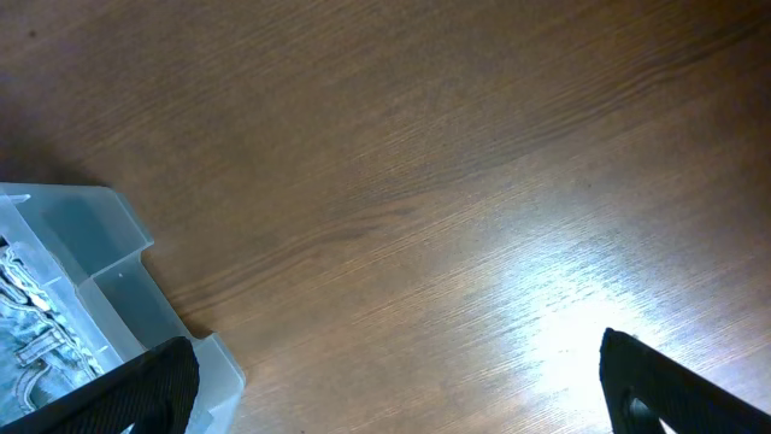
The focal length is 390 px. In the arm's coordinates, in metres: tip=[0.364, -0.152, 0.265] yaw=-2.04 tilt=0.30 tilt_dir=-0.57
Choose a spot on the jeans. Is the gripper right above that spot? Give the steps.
Jeans: pixel (49, 367)
Where the gripper would land: (374, 214)
Gap right in the picture ~ -0.236 m
Gap up in the picture ~ -0.099 m
Picture right, in the arm's axes = (cos(yaw), sin(yaw)) = (cos(-2.04), sin(-2.04)) = (-0.452, -0.892)
Picture up, in the arm's axes = (-sin(yaw), cos(yaw)) = (0.892, -0.452)
Move = gap right * picture right + gap up * picture up = -0.236 * (-0.452, -0.892) + (-0.099) * (0.892, -0.452) = (0.018, 0.255) m
New position = tip + move = (0.364, -0.152) + (0.018, 0.255) = (0.382, 0.103) m
Length of the move = sqrt(0.018**2 + 0.255**2) = 0.256 m
Lined up (within 0.02 m)? 0.256 >= 0.02, so no
